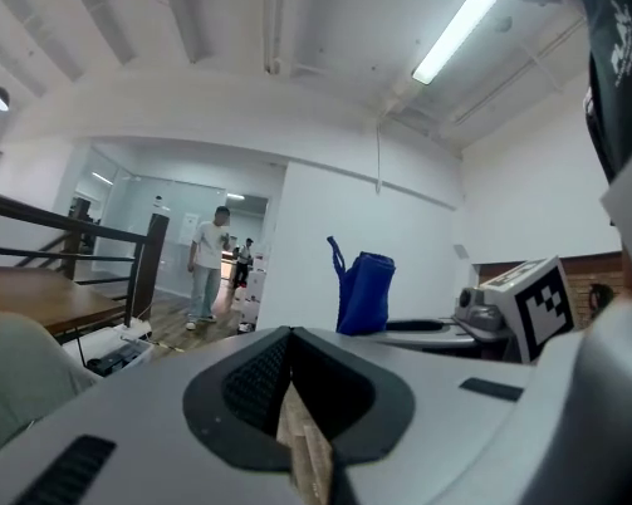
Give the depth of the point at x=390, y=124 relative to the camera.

About 213.3 centimetres.

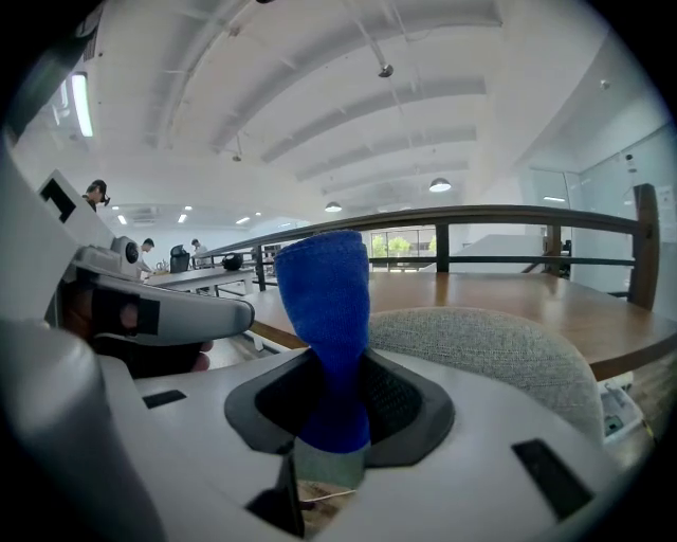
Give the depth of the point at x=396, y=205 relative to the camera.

About 643.4 centimetres.

